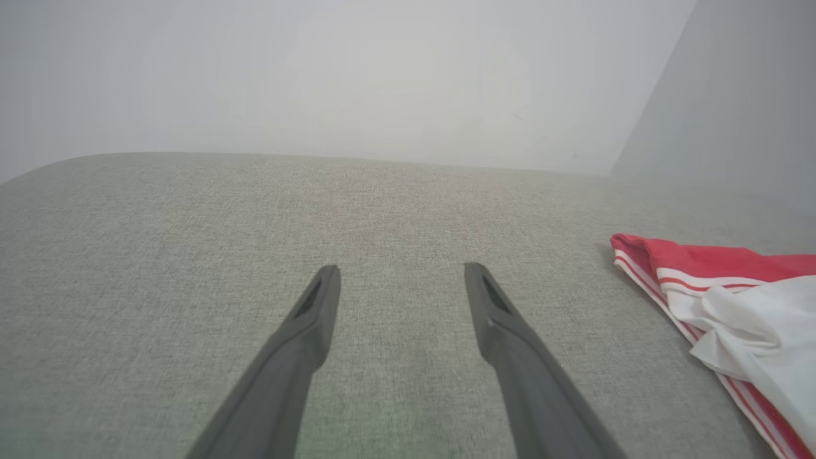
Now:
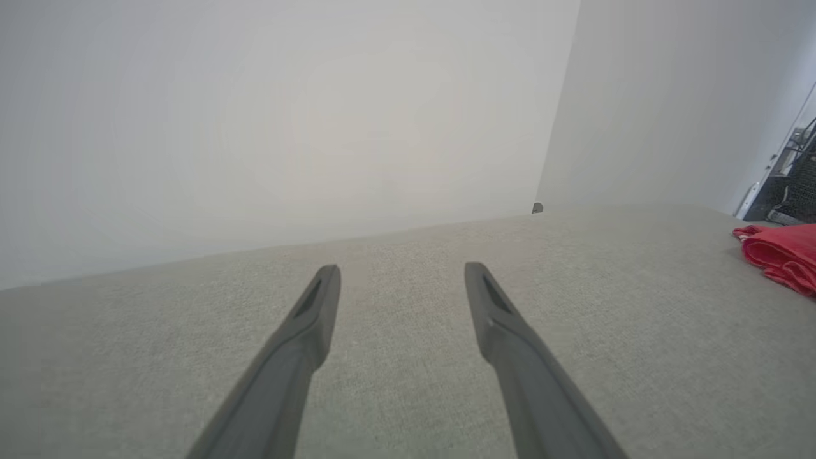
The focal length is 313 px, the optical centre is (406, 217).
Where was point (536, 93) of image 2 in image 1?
[638, 54]
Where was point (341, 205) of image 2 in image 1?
[417, 137]
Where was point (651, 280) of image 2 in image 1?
[727, 242]
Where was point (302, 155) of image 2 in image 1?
[392, 80]
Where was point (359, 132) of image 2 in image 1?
[449, 66]
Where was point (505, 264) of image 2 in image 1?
[584, 202]
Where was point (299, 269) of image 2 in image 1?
[392, 172]
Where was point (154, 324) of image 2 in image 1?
[274, 188]
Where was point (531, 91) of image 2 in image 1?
[633, 51]
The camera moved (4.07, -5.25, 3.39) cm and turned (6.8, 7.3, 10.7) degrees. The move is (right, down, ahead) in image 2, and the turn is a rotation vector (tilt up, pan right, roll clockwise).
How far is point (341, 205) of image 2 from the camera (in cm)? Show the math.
In image 1: (417, 137)
Lens distortion: small
Without the rotation = (417, 137) rotated by (-6.8, -7.3, -10.7) degrees = (366, 178)
Shift in y = 178 − 205 = -27 px
Pixels from centre = 178 − 217 = -39 px
Depth = (focal length × move down − pixels from centre × move ahead) ÷ shift = (313 × (-5.25) − (-39) × 3.39) ÷ (-27) = (-1643.25 − (-132.21)) ÷ (-27) = -1511.04 ÷ (-27) = 56.0 cm
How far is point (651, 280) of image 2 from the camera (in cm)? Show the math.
In image 1: (727, 242)
Lens distortion: too large to triangulate
Estimated depth ≈ 28.8 cm
